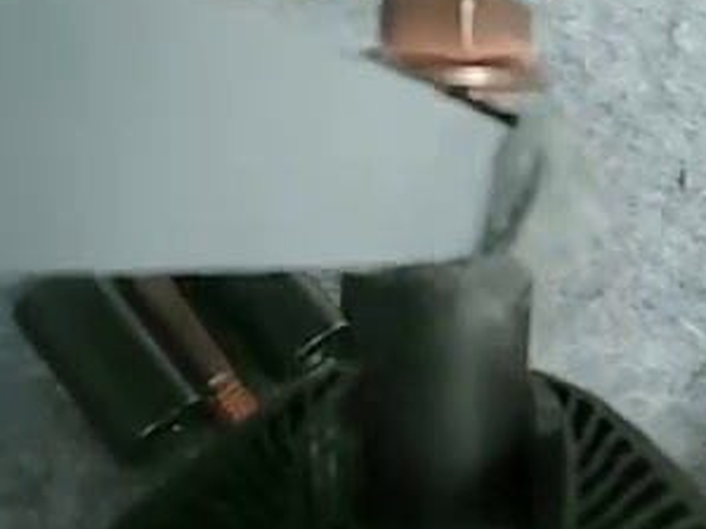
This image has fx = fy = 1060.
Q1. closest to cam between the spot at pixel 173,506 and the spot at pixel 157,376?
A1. the spot at pixel 173,506

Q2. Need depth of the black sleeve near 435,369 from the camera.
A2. 0.112m

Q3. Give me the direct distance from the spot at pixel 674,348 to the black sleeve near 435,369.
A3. 0.141m

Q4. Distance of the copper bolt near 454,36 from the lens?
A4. 0.098m

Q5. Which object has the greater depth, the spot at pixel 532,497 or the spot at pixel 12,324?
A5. the spot at pixel 12,324

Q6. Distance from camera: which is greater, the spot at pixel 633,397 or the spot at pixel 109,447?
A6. the spot at pixel 633,397

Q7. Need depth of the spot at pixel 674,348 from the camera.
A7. 0.237m

